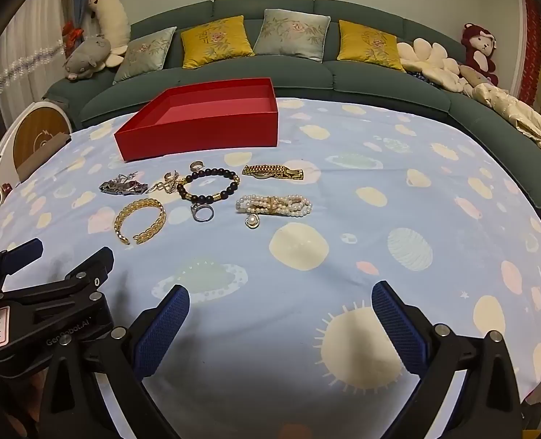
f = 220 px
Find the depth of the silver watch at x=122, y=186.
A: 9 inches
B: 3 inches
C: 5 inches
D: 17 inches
A

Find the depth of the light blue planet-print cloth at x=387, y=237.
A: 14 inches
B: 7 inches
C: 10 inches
B

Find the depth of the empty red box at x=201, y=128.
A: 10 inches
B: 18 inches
A

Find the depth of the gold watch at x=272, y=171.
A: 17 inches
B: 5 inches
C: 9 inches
C

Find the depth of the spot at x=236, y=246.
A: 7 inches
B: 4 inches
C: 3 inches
A

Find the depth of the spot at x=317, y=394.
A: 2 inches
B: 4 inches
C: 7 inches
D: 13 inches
B

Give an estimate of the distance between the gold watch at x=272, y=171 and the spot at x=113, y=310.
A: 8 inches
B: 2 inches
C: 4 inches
A

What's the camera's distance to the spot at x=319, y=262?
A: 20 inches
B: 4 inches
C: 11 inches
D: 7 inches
D

